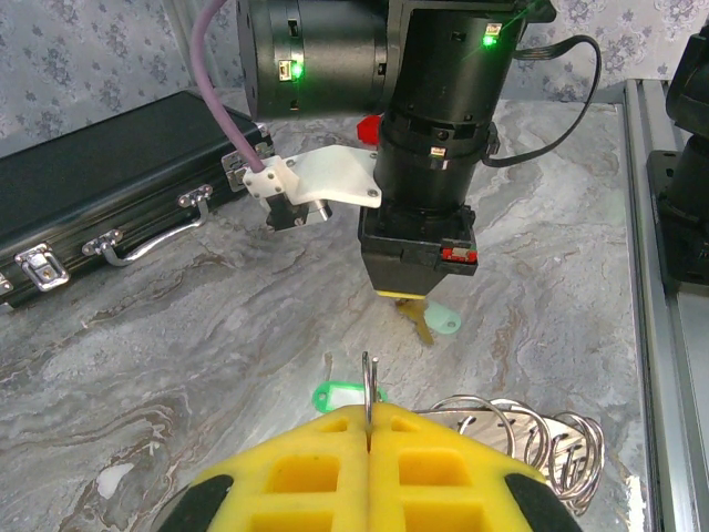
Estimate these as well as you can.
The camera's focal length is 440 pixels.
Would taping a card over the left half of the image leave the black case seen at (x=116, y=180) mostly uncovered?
no

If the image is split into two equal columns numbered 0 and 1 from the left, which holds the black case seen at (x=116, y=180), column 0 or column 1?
column 0

